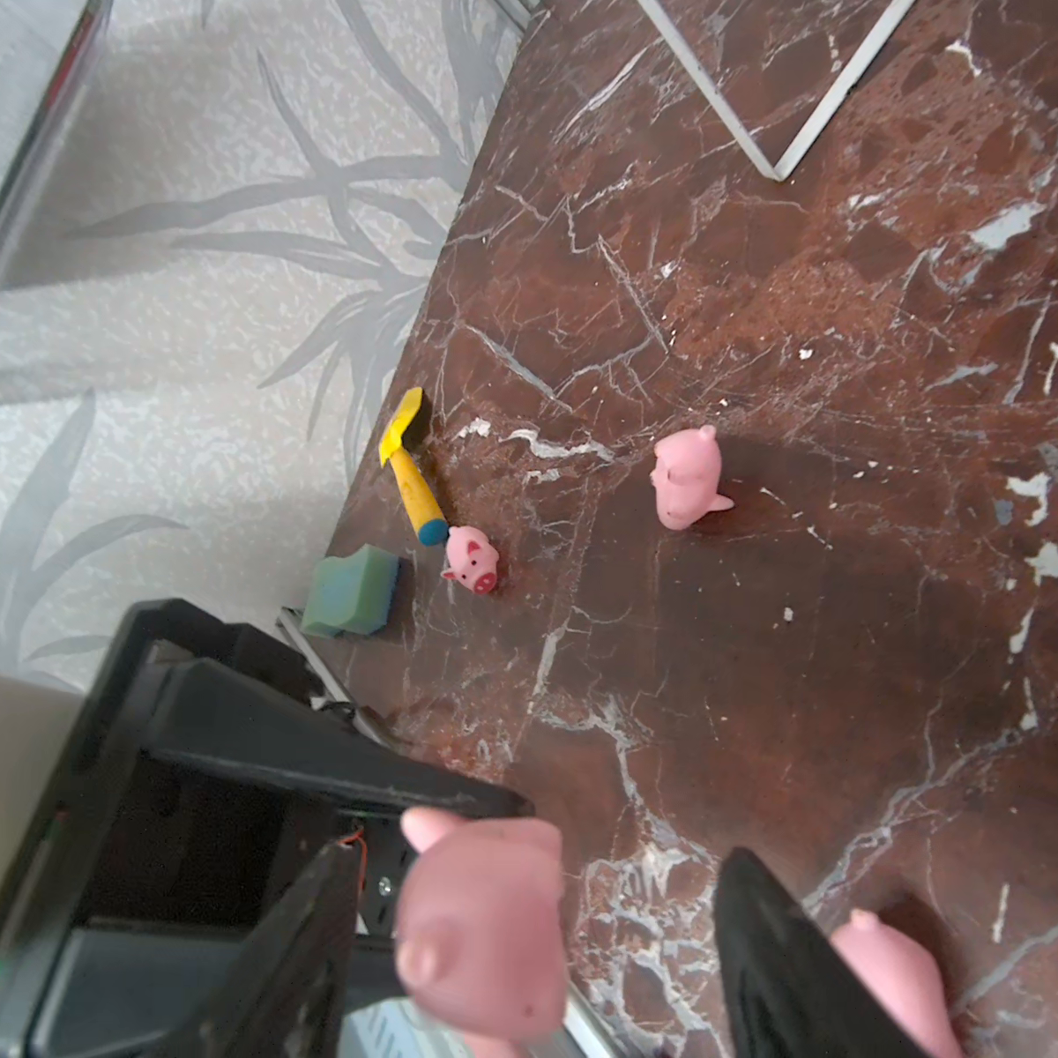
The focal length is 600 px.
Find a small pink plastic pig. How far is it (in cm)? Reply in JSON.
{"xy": [687, 453], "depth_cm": 26.4}
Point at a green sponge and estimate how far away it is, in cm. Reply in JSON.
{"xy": [352, 589], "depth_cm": 49.9}
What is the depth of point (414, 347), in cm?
64.0
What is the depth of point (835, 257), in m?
0.28
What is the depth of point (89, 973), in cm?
10.4
